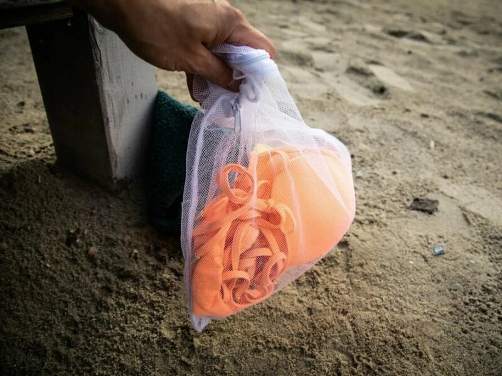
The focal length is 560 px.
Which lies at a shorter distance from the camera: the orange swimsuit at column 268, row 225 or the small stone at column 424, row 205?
the orange swimsuit
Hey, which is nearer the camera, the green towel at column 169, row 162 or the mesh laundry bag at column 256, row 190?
the mesh laundry bag
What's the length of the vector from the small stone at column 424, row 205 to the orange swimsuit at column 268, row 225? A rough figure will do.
roughly 479 millimeters
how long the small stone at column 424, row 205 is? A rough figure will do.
roughly 55 millimeters
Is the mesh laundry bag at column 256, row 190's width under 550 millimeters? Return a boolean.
true
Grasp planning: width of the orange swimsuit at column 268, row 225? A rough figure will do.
roughly 173 millimeters
